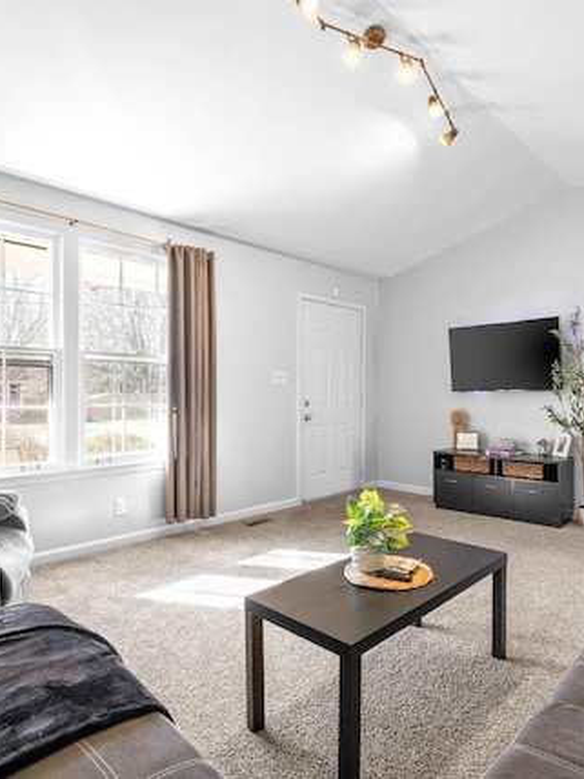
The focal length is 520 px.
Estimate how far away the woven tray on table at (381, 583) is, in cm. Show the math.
Endpoints: (343, 577), (434, 577)
Physical span ~ 32.8 cm
Span in the image = 434 - 343 = 91 px
Depth = focal length * physical span / span in the image = 520 * 32.8 / 91 = 187.4 cm
